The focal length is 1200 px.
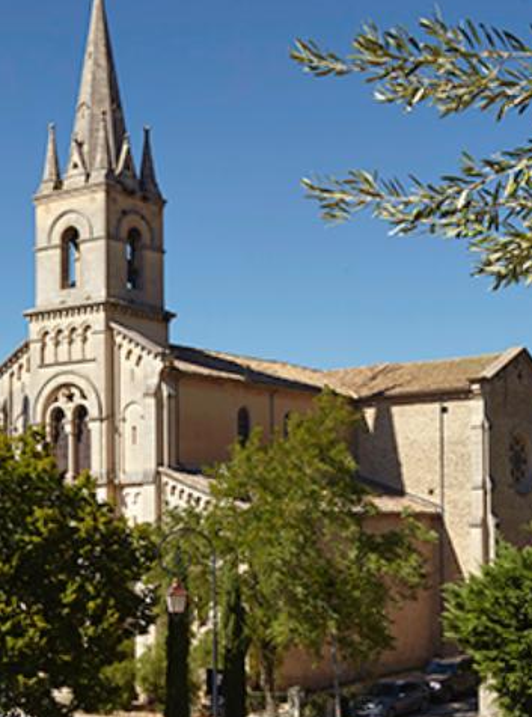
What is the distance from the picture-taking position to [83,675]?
30.1 meters

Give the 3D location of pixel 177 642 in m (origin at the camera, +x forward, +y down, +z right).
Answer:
(35.37, 8.46, -2.64)

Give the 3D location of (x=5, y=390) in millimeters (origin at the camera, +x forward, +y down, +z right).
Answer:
(52340, 1414, -11448)

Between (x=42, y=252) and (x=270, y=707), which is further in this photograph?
(x=42, y=252)

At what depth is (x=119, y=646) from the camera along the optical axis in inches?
1285

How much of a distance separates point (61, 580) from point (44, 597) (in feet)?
2.01

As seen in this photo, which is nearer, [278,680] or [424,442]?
[278,680]

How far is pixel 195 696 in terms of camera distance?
42.4 m

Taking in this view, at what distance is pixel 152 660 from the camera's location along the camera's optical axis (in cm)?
4181

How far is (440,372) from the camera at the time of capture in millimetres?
56818

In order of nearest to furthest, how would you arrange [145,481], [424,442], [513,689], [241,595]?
[513,689] → [241,595] → [145,481] → [424,442]

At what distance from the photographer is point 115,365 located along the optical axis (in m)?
48.4

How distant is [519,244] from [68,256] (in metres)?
42.6

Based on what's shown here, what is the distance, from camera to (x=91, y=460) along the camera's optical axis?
1911 inches

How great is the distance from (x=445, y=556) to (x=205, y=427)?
1294 centimetres

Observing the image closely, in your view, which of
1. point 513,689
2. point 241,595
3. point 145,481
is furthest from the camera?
point 145,481

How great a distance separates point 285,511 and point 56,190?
18385mm

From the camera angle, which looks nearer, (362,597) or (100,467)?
(362,597)

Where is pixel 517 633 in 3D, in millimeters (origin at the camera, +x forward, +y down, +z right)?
(20707, 4738, 4334)

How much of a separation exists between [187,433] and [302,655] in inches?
388

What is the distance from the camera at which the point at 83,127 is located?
5033 centimetres

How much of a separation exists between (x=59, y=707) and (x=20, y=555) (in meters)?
3.99

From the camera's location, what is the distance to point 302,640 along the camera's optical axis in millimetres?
38954
